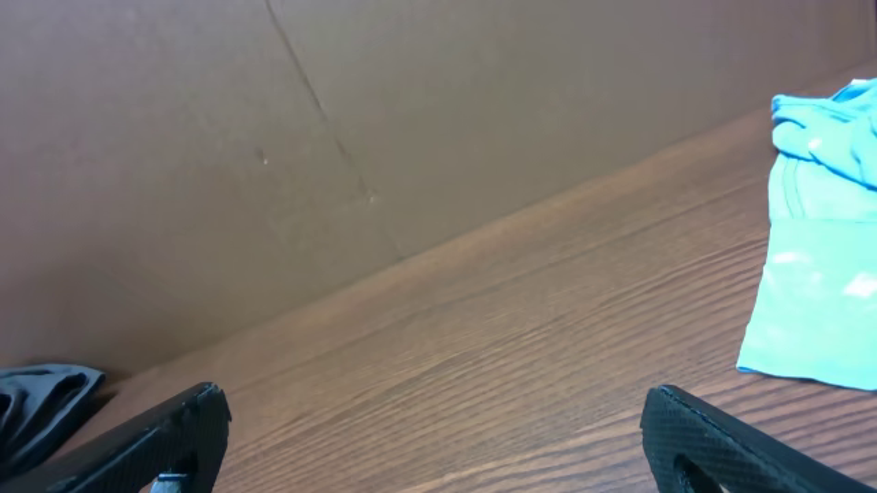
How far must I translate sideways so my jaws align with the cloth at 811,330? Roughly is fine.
24 cm to the right or so.
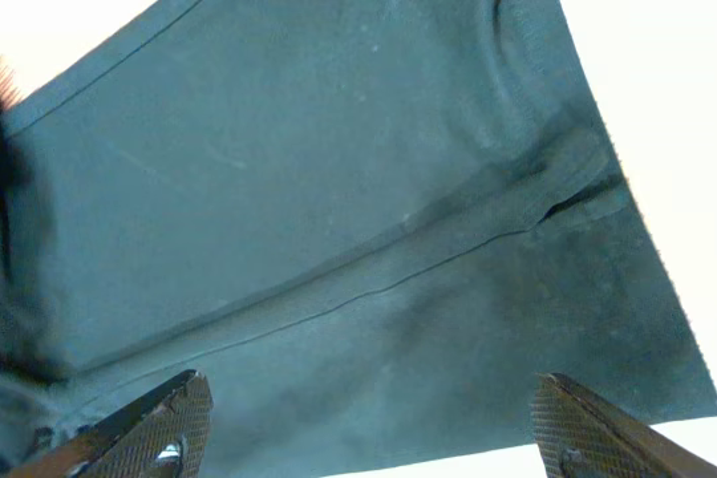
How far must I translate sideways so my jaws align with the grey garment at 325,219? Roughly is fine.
3 cm to the left or so.
